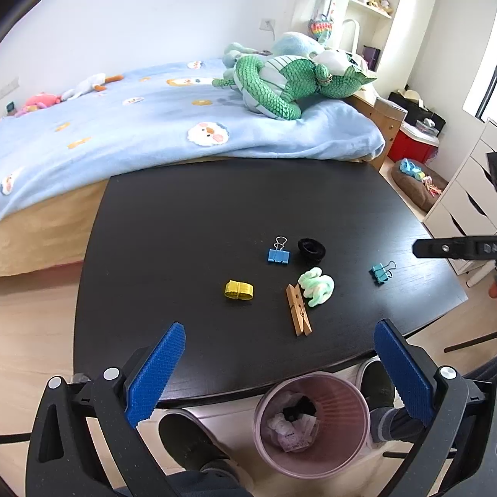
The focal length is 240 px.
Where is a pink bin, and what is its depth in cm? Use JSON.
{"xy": [311, 422], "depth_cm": 45.8}
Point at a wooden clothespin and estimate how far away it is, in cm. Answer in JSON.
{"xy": [298, 310], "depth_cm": 24.8}
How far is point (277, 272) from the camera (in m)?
0.29
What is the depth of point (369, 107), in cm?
49.5
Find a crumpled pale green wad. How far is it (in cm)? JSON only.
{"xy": [317, 286], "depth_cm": 25.1}
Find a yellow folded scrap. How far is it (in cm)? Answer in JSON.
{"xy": [239, 290], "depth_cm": 24.6}
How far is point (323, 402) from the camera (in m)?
0.49
